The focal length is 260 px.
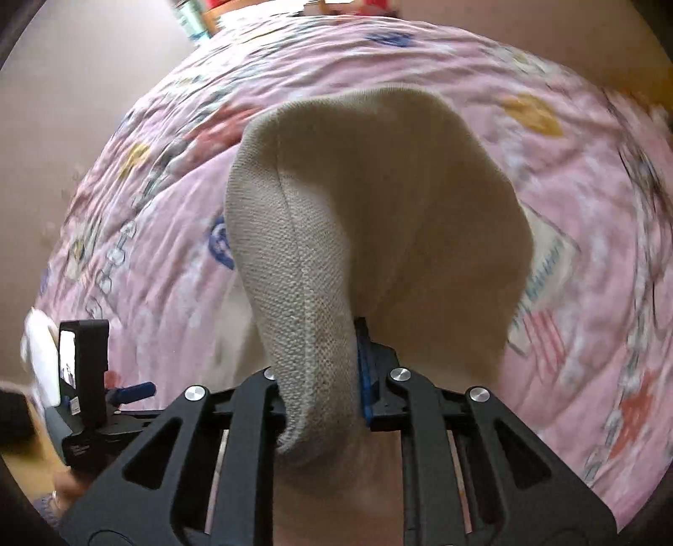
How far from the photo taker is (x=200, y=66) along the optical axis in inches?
21.93

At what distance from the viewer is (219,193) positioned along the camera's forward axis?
1.168 ft

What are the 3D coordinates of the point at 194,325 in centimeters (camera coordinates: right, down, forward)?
(-18.7, 8.3, 29.9)

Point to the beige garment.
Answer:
(379,219)

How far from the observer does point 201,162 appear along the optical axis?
38.6cm

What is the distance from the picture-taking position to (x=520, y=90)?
1.084 feet

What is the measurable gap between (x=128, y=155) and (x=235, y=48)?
0.455 m

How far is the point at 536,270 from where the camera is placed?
9.56 inches

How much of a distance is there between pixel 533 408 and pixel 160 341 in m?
0.487

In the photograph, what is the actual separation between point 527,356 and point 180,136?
2.225 feet

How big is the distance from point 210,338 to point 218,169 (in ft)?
0.858

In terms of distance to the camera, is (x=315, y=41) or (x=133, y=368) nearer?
(x=133, y=368)

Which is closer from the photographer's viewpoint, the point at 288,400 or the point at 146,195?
the point at 288,400

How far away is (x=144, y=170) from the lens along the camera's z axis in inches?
16.44

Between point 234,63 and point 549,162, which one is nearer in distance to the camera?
point 549,162

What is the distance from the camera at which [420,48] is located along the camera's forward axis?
1.311 feet

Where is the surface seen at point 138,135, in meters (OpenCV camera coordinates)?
(-0.528, -0.336, 0.480)

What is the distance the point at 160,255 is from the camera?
13.53 inches
